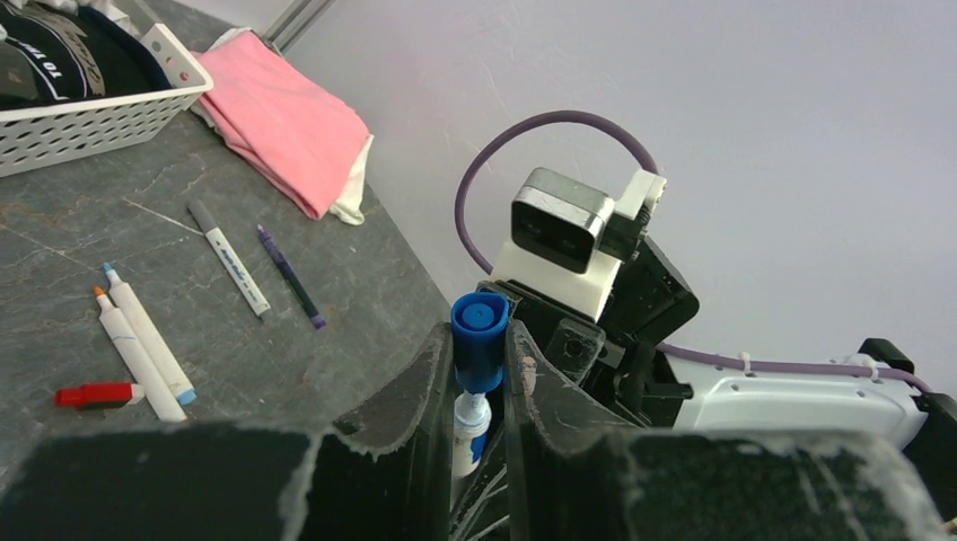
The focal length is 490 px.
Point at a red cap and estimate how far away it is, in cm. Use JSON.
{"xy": [87, 396], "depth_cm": 27.2}
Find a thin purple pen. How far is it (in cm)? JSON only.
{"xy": [290, 276], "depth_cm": 47.7}
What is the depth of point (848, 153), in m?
0.605
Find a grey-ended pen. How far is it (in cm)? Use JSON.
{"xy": [229, 257], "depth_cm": 42.1}
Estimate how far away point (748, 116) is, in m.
0.631
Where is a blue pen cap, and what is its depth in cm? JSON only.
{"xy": [481, 329], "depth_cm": 13.3}
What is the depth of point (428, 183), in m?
0.768
